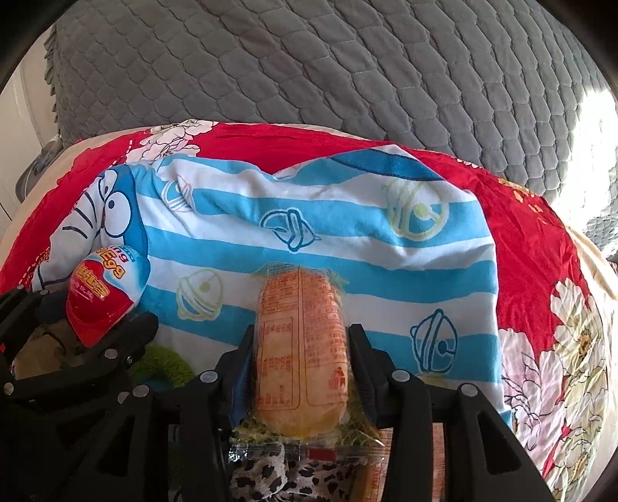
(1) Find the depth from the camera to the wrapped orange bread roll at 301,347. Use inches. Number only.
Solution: 3.4
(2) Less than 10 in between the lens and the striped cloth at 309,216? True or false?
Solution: true
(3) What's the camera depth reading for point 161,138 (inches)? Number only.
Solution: 8.5
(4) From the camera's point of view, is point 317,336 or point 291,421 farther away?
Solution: point 317,336
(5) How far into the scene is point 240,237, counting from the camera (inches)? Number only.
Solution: 5.9
